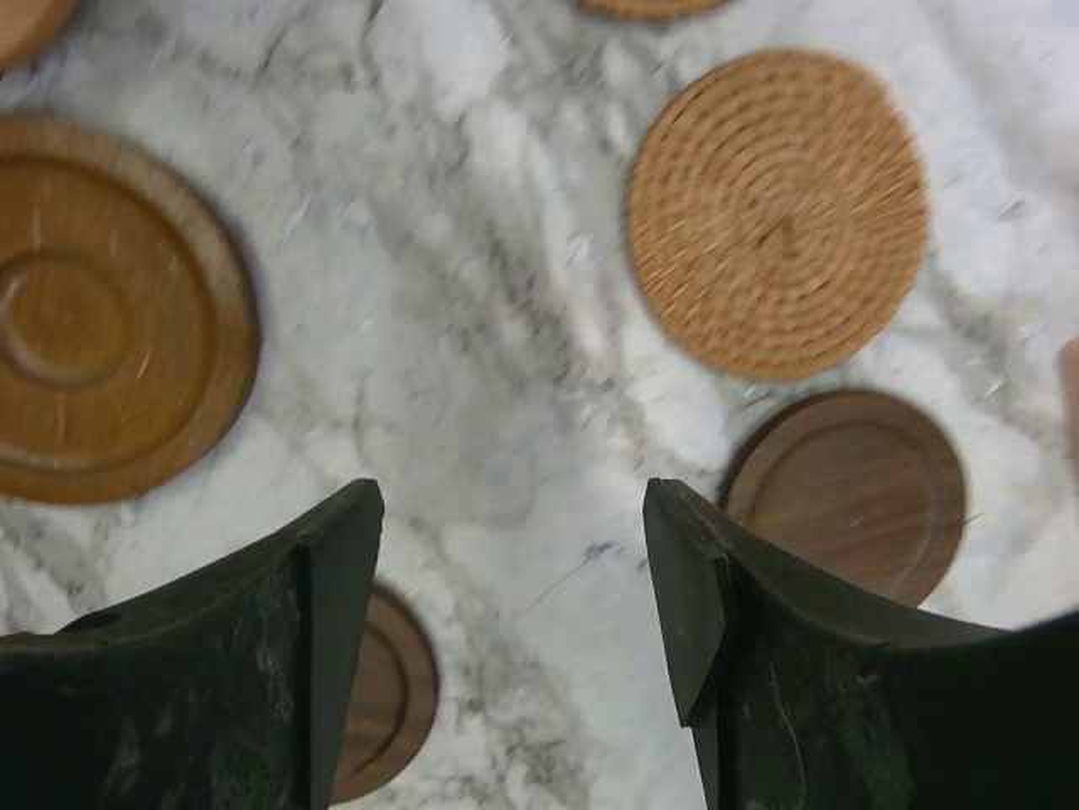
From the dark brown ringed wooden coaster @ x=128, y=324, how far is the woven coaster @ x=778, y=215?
distance from the dark brown ringed wooden coaster @ x=128, y=324 to the woven coaster @ x=778, y=215 is roughly 19.6 centimetres
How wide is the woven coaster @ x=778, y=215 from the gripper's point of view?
The width across the woven coaster @ x=778, y=215 works out to 9.6 centimetres.
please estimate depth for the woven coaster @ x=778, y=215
From the viewpoint of this photo, the woven coaster @ x=778, y=215 is 20.4 centimetres away.
